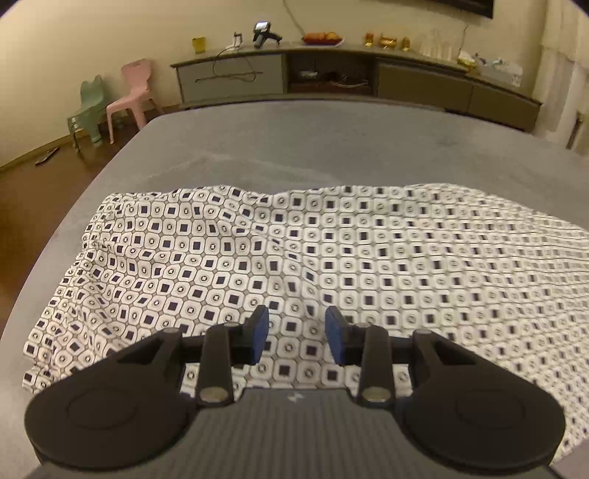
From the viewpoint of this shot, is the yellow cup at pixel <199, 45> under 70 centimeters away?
no

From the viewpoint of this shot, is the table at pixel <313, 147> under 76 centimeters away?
yes

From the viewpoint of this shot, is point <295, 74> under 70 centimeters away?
no

